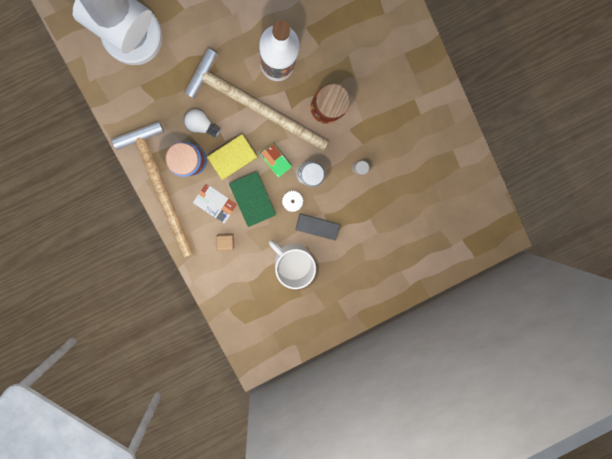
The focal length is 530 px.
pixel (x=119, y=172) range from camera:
194 centimeters
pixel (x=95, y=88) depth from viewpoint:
118 centimeters
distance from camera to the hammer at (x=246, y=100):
118 centimeters
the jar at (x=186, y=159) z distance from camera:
107 centimeters
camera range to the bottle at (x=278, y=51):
98 centimeters
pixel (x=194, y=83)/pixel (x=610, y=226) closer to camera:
pixel (x=194, y=83)
